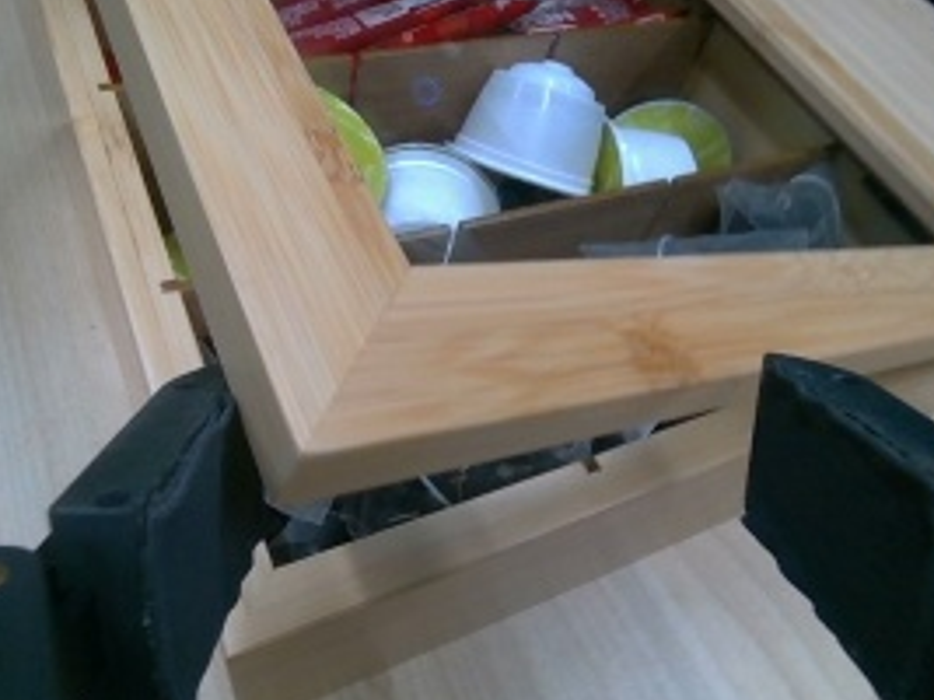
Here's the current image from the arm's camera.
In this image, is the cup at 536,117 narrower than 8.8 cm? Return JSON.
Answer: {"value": true}
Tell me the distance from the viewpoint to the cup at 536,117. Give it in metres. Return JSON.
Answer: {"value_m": 0.227}
